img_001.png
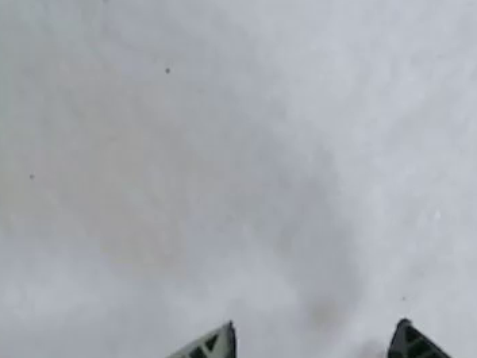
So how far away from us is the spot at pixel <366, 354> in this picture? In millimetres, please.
132 mm

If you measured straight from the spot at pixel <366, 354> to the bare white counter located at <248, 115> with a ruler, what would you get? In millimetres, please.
59 mm

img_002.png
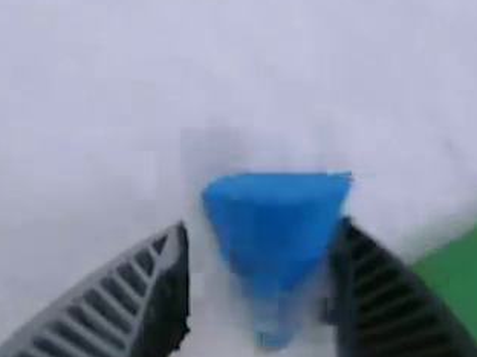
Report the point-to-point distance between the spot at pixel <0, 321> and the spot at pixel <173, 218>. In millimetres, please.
43 mm

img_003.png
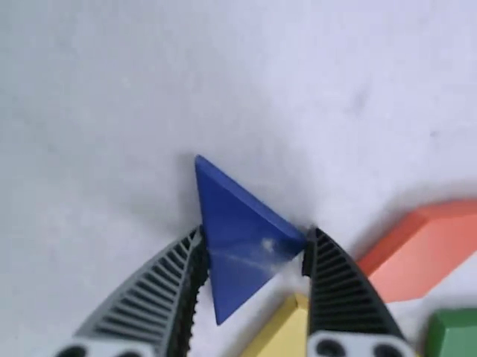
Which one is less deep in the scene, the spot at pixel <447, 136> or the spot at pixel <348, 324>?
the spot at pixel <348, 324>

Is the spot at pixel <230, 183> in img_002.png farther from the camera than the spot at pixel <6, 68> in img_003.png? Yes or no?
yes

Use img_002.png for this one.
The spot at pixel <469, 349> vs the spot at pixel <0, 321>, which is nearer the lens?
the spot at pixel <469, 349>

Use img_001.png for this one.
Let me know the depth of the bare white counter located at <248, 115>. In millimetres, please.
129 mm

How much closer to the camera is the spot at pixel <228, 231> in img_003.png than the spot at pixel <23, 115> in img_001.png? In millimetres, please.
22 mm

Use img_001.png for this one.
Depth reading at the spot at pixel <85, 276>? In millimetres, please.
134 mm

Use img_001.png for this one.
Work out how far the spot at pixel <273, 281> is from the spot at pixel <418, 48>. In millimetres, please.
57 mm

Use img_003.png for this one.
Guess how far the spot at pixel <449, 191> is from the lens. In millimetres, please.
115 mm

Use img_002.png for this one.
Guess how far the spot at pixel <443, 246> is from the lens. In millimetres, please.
121 mm

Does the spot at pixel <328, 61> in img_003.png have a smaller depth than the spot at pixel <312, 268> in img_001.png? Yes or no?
yes

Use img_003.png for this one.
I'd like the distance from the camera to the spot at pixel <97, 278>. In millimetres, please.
128 mm

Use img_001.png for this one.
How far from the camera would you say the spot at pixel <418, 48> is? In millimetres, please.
125 mm

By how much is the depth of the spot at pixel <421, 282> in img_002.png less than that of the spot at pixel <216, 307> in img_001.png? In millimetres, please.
24 mm

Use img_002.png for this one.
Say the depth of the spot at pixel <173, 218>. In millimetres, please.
132 mm

